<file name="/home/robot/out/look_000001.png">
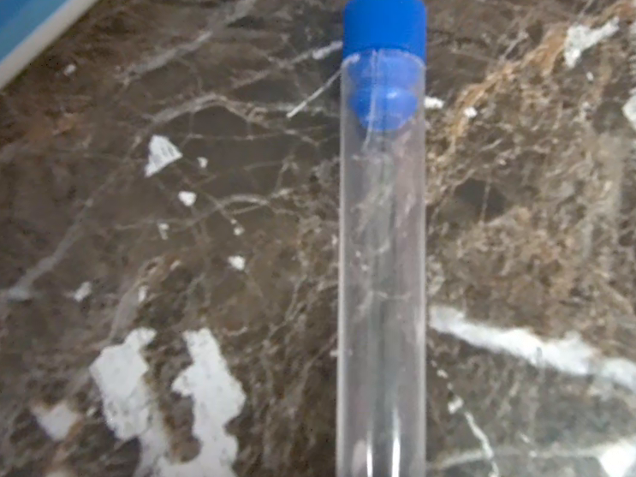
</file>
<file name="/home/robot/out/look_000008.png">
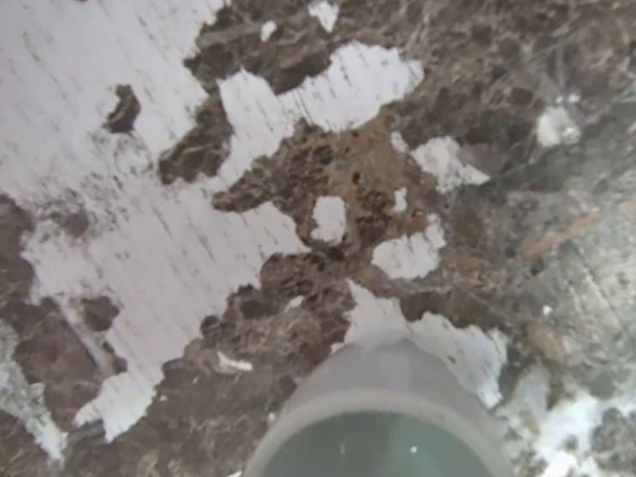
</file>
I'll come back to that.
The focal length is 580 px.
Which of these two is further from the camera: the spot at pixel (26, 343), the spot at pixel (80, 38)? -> The spot at pixel (26, 343).
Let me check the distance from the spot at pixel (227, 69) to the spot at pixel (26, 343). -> 76 mm.
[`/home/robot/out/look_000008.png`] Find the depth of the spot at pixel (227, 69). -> 112 mm.
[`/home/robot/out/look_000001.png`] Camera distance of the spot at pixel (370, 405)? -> 94 mm.
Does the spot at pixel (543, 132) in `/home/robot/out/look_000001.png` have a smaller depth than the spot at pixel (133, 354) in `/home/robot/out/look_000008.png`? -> Yes.
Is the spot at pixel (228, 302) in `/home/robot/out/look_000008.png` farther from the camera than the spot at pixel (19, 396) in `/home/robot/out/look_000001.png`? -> Yes.
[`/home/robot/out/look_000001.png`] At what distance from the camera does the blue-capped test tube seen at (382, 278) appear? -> 94 mm.
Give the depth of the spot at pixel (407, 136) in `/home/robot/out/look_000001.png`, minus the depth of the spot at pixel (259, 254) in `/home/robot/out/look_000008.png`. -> -26 mm.
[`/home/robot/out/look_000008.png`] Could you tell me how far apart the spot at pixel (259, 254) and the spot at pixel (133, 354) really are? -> 37 mm.
